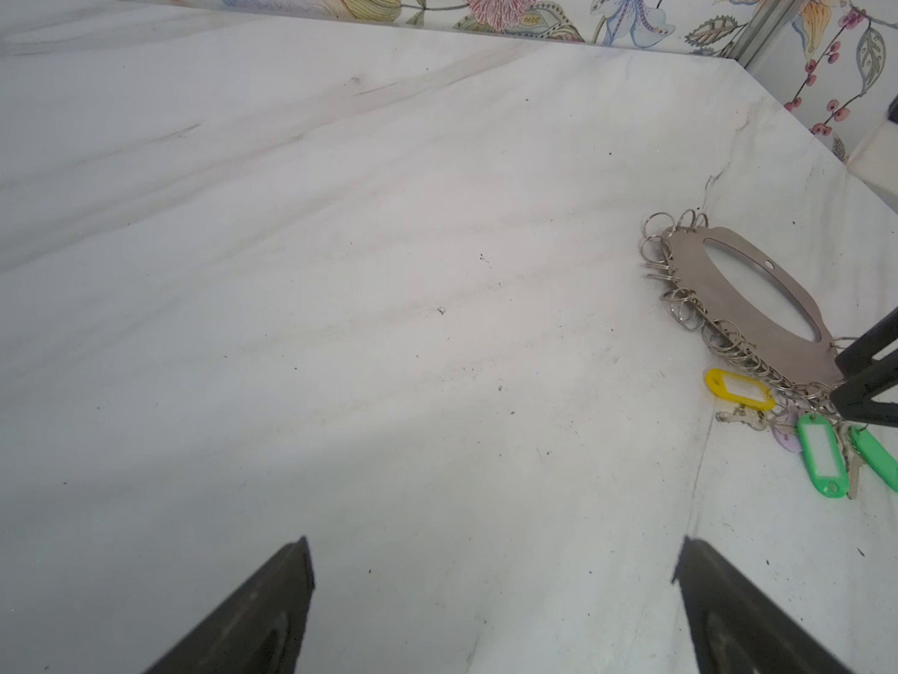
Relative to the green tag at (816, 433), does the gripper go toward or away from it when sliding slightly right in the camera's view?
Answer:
toward
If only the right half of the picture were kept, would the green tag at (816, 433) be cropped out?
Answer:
no
